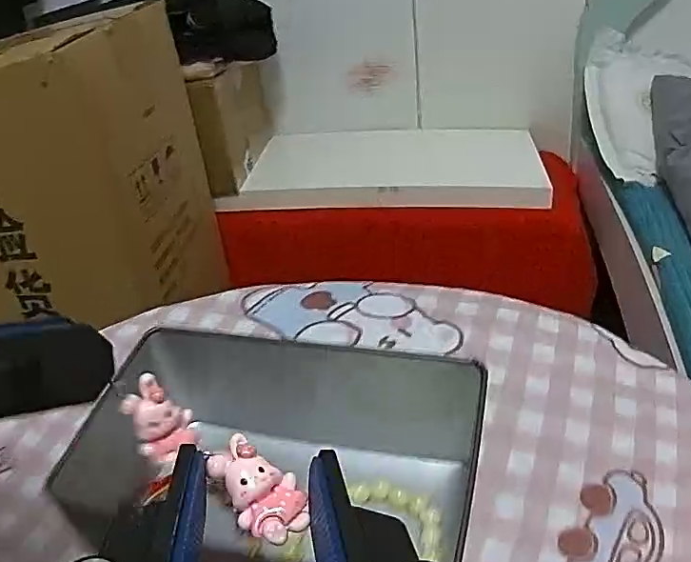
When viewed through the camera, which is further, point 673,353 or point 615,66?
point 615,66

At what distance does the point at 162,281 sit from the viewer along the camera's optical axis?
902 millimetres

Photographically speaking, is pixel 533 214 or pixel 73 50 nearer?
pixel 73 50

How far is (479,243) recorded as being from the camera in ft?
3.693

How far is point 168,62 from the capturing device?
918 millimetres

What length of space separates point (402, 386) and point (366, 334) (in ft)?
0.318

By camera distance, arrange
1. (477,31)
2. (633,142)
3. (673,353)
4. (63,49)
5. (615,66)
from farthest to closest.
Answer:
(477,31)
(615,66)
(633,142)
(673,353)
(63,49)

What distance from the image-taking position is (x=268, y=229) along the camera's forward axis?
116.6cm

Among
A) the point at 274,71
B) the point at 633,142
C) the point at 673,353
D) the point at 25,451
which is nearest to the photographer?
the point at 25,451

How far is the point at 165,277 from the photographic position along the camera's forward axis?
0.910m

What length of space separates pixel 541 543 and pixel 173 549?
0.189 metres

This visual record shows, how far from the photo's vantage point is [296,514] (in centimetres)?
14.7

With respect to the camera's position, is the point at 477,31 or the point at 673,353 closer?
the point at 673,353

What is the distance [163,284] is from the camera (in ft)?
2.986

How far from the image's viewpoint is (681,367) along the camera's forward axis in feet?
2.280

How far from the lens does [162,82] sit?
0.898 metres

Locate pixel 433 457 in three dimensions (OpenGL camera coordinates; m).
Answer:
(0.041, -0.078, -0.254)

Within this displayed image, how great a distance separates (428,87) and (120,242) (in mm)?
832

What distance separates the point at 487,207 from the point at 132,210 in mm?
664

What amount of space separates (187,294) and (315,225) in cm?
29.7

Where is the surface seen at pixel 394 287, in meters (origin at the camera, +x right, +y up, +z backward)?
(0.030, -0.004, -0.363)

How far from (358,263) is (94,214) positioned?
1.841ft

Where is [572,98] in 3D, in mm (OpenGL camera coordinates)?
(544, 429, -1277)
